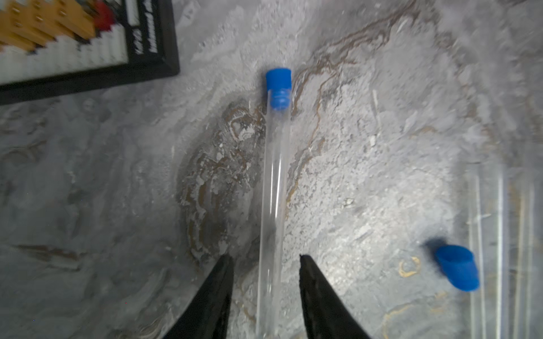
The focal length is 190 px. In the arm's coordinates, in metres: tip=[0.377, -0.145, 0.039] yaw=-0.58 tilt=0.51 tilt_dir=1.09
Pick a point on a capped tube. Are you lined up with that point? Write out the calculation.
Capped tube: at (273, 190)
Going straight down, the gripper lands at: (270, 244)
Error right in the image ~ 0.002 m
Error up in the image ~ 0.033 m
Image right, in the arm's axes = (cos(yaw), sin(yaw)) = (cos(-0.58), sin(-0.58)) = (0.836, -0.548)
Image up, in the arm's axes = (-sin(yaw), cos(yaw)) = (0.548, 0.836)
Move = error right * image right + error up * image up = 0.002 * (0.836, -0.548) + 0.033 * (0.548, 0.836) = (0.020, 0.026) m
Goal = tip + move = (0.377, -0.145) + (0.020, 0.026) = (0.397, -0.119) m
Length of the move = sqrt(0.020**2 + 0.026**2) = 0.033 m
Lined up (within 0.02 m)? 0.033 >= 0.02, so no
